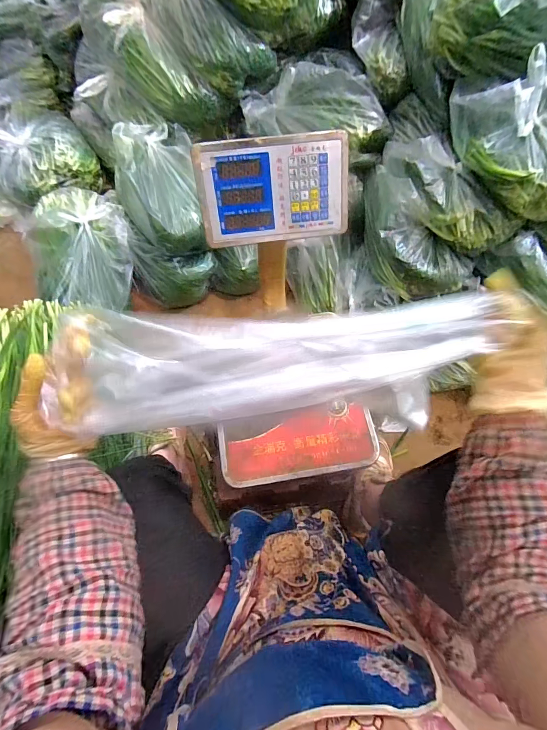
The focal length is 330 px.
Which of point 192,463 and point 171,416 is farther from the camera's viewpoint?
point 192,463

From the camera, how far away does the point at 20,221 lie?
3.612ft

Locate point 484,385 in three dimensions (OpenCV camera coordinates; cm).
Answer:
(22.0, 2.2, 34.6)

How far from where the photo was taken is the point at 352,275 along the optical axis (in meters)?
0.86

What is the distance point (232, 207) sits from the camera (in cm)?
53.5

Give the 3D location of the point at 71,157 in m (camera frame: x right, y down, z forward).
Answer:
(-0.620, -0.634, 1.018)

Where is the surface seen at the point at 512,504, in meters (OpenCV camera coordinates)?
(0.221, 0.130, 0.308)

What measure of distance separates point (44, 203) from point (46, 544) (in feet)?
3.21

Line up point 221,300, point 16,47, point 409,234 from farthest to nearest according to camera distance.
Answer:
point 16,47 → point 221,300 → point 409,234

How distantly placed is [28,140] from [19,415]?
43.19 inches

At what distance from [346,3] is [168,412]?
4.348 ft

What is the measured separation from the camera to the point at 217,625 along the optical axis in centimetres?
38.4

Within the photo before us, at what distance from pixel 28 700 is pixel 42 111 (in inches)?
66.89

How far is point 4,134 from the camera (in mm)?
1025

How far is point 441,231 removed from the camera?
0.74 meters

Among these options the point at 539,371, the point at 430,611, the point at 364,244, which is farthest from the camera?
the point at 364,244

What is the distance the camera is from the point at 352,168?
874 mm

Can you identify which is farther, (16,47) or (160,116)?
(16,47)

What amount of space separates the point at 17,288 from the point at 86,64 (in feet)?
2.48

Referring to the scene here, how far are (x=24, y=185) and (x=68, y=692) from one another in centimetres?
122.7

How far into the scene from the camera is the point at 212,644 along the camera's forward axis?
1.228 feet

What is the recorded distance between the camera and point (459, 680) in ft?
1.14

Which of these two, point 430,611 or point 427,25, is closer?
point 430,611
